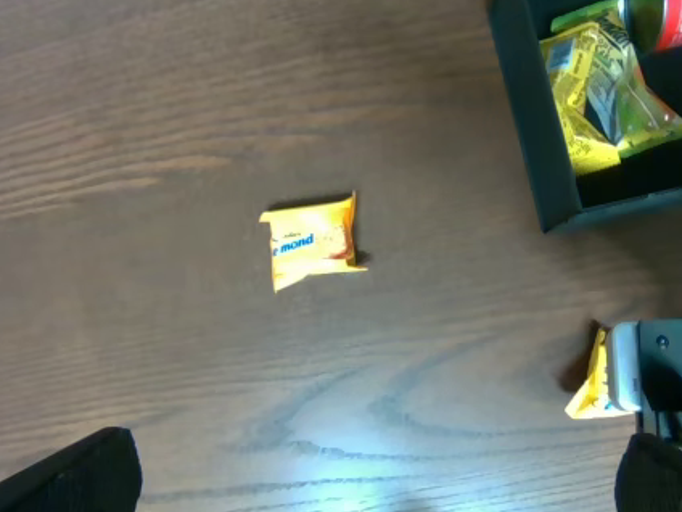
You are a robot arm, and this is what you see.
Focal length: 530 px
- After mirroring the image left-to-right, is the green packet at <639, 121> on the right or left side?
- Left.
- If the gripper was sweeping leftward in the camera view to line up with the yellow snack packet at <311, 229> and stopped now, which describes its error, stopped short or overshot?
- Stopped short.
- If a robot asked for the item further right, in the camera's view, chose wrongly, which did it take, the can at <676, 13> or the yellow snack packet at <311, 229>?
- The yellow snack packet.
